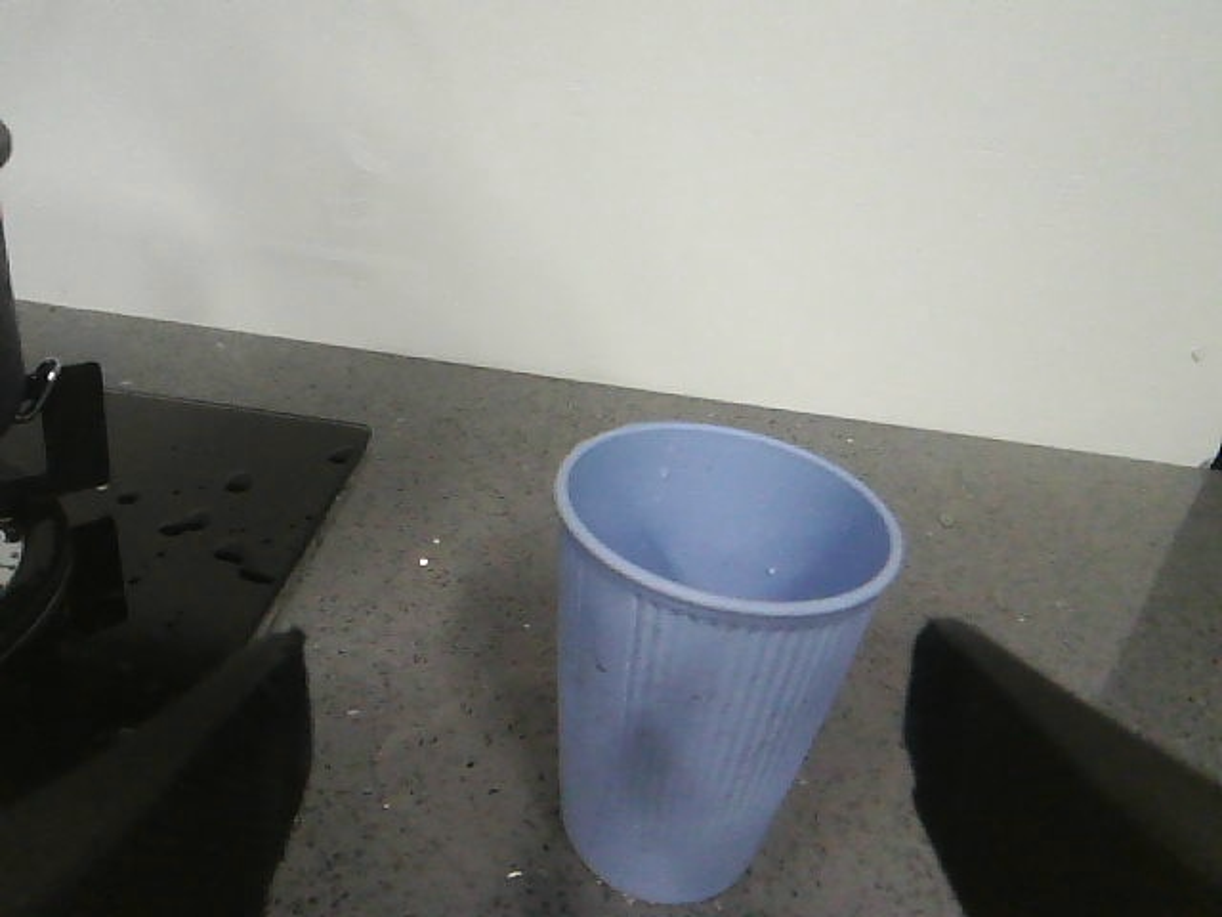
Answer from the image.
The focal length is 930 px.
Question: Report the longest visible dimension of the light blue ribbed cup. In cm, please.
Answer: 11.9 centimetres

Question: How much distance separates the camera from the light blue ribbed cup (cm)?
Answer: 26.6 centimetres

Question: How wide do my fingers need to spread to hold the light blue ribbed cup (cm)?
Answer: 6.8 centimetres

